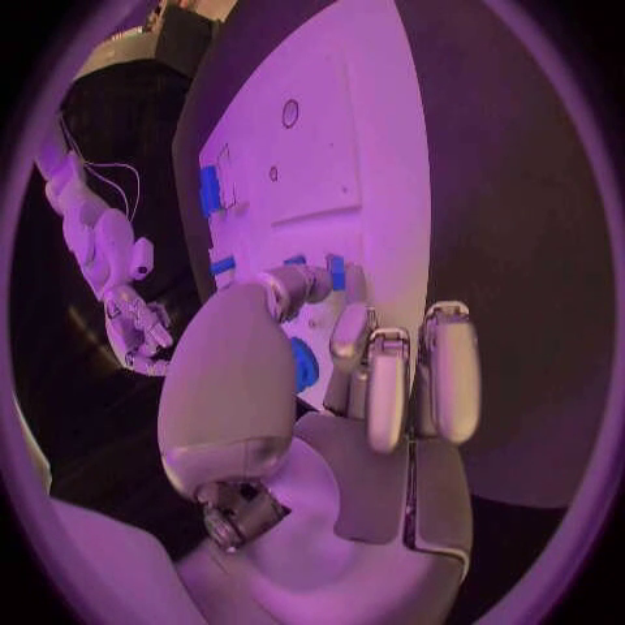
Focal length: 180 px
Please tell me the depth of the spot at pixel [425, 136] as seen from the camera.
75 millimeters from the camera.
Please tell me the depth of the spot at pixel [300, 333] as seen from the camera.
218 millimeters from the camera.
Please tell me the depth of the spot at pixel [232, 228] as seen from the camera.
247 millimeters from the camera.
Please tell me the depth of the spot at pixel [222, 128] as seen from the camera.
195 millimeters from the camera.
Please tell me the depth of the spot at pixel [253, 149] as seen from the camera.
165 millimeters from the camera.
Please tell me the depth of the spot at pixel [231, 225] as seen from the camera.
248 millimeters from the camera.
